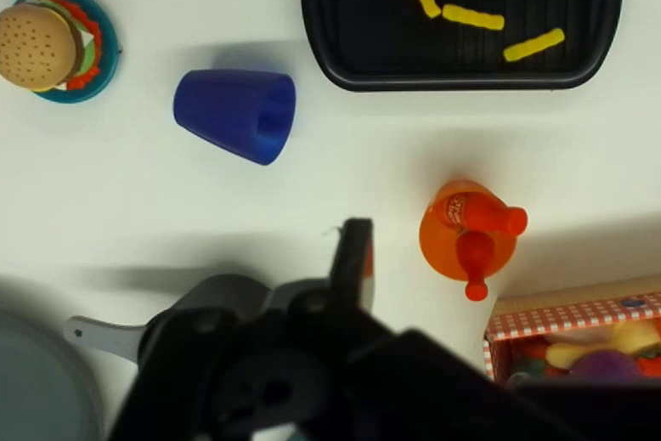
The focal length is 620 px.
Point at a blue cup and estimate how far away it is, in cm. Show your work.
Location: (232, 101)
Edge pixels: (173, 106), (291, 121)
Span in the image = √((291 − 173)² + (121 − 106)²) = 119 px
True span ≈ 9.6 cm
Depth = focal length × true span / span in the image = 620 × 9.6 / 119 = 50.0 cm
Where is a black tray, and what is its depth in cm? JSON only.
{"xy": [386, 48], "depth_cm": 53.1}
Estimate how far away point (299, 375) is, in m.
0.114
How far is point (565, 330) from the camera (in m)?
0.493
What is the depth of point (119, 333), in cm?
53.5
